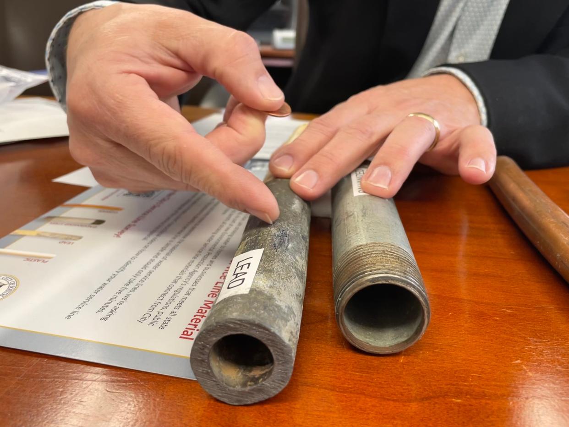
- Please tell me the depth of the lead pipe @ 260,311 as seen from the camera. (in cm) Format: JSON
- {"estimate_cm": 19.9}
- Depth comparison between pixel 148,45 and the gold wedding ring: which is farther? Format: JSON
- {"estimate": "gold wedding ring"}
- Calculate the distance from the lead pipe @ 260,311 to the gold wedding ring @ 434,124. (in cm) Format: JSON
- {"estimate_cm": 18.6}
